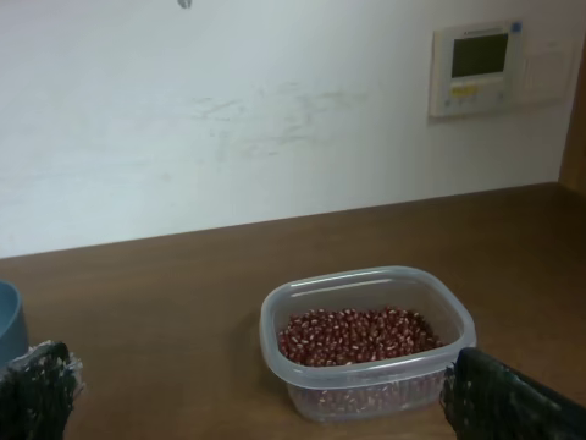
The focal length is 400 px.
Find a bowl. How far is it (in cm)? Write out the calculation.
Location: (364, 390)
Edges: (266, 360), (473, 325)
Apparent span = √((473 - 266)² + (360 - 325)²) = 210 px
Real span ≈ 15.7 cm
Distance from the camera = focal length × real span / apparent span = 400 × 15.7 / 210 = 29.9 cm
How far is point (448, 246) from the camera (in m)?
0.535
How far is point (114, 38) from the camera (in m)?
0.531
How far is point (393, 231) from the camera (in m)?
0.590
